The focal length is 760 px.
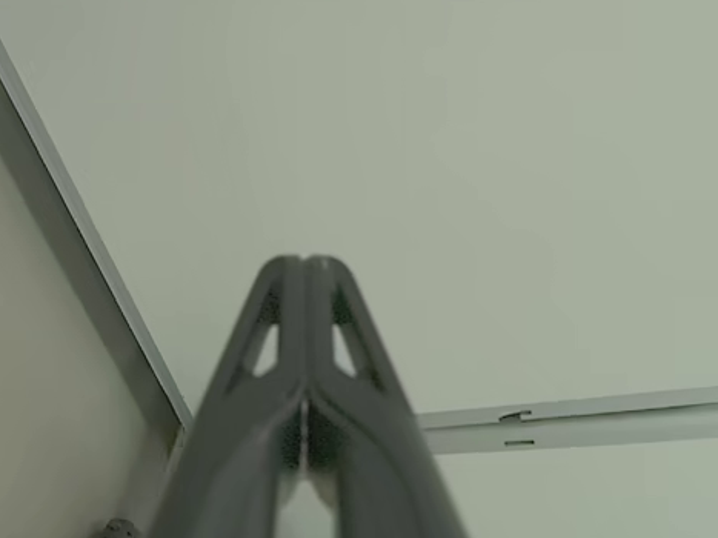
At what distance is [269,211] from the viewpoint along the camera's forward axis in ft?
2.48

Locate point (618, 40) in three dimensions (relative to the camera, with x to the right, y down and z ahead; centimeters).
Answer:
(21.2, -18.7, 62.8)

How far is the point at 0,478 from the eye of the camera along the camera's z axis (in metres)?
0.70

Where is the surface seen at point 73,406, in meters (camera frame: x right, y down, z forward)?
(-0.323, 0.157, 0.835)

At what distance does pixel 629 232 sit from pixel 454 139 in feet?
0.64

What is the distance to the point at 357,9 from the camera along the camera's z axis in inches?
24.63

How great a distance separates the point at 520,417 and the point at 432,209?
32.1 centimetres

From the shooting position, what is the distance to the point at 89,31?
25.55 inches

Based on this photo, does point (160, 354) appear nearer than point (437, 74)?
No

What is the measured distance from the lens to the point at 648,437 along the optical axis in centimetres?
90.0

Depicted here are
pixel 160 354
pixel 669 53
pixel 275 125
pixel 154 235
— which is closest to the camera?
pixel 669 53

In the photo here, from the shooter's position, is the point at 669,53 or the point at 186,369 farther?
the point at 186,369

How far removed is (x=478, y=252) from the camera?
771 mm

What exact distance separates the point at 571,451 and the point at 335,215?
41.3cm

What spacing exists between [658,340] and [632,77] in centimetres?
30.8

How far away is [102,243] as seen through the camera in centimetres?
79.5

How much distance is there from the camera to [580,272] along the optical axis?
777 millimetres

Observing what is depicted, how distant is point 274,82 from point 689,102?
35.4cm

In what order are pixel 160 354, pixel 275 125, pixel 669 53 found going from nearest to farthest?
pixel 669 53 → pixel 275 125 → pixel 160 354

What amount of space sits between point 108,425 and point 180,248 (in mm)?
265

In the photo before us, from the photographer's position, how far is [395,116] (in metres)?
0.68

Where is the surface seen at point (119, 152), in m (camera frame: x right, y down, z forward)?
(-0.236, -0.116, 0.724)

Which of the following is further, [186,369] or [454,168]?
[186,369]
